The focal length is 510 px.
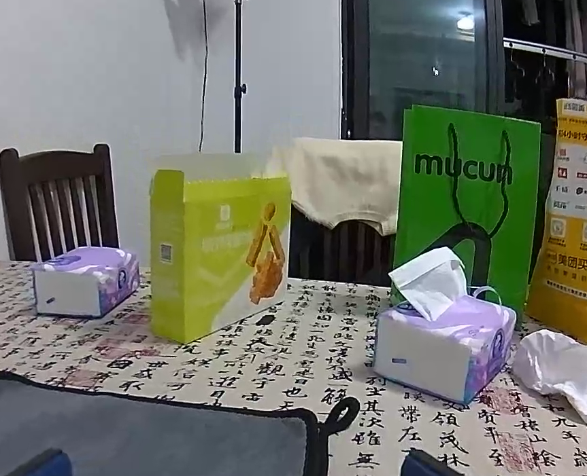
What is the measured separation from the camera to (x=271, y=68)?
78.88 inches

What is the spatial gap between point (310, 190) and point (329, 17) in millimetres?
943

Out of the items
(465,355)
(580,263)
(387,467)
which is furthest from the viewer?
(580,263)

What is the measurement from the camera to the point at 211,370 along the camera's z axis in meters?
0.460

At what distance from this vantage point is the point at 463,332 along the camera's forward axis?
0.412 meters

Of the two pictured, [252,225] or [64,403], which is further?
[252,225]

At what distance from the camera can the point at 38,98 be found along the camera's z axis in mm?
1097

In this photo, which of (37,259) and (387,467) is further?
(37,259)

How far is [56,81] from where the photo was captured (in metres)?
1.159

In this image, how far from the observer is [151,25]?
1.629 meters

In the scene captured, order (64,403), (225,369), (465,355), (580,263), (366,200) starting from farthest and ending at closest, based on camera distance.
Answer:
(366,200) → (580,263) → (225,369) → (465,355) → (64,403)

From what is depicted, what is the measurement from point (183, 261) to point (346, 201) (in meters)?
1.028

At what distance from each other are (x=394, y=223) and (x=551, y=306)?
848mm

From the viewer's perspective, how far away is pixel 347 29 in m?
2.030

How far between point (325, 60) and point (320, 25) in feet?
0.517

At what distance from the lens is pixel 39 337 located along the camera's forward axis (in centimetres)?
51.6

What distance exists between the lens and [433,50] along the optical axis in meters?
2.044

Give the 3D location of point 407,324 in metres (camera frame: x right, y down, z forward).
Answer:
(0.101, 0.074, 0.434)

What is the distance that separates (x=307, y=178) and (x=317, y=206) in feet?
0.290

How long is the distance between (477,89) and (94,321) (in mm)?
1940

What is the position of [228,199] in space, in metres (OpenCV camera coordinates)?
(-0.070, -0.043, 0.545)

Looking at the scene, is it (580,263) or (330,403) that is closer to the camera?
(330,403)

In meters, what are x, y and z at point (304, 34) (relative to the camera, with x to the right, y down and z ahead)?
(0.061, -0.852, 1.985)
